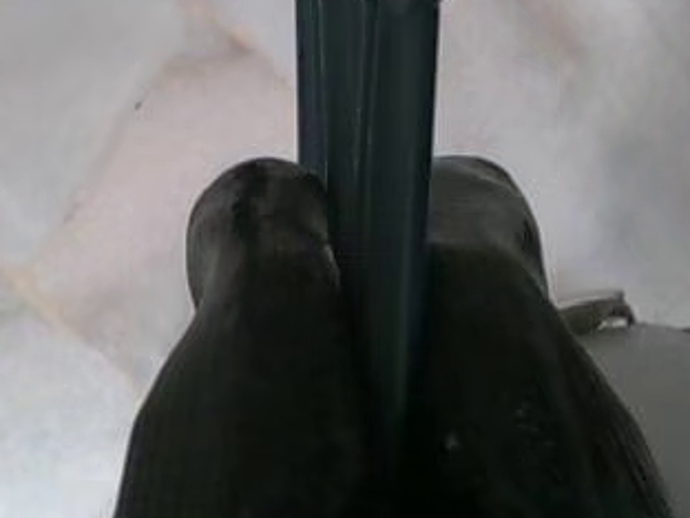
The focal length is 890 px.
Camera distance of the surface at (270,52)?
about 634 mm
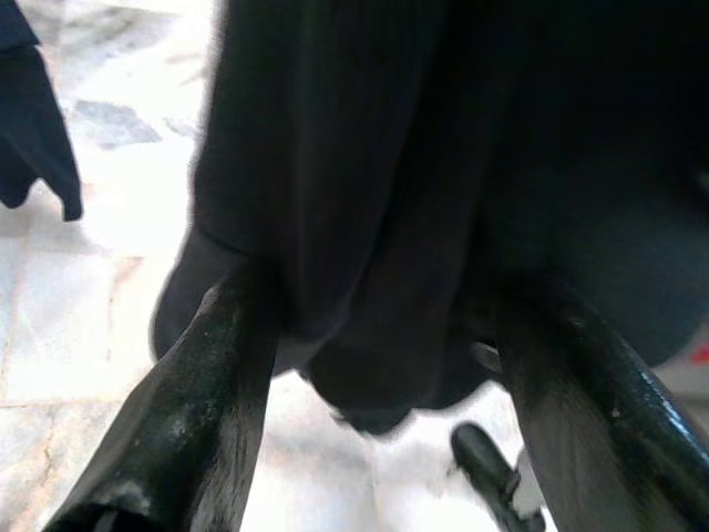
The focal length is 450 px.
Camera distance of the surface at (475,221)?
about 84 mm
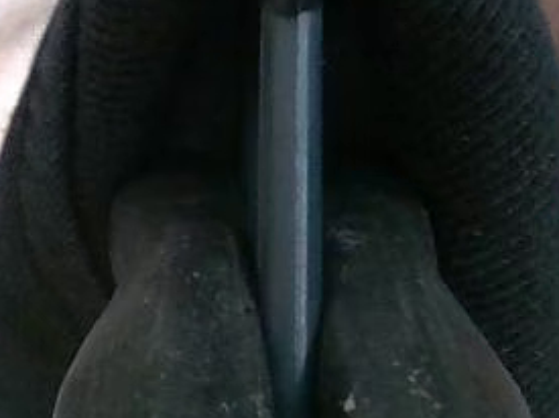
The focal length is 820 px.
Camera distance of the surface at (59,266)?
about 97 mm
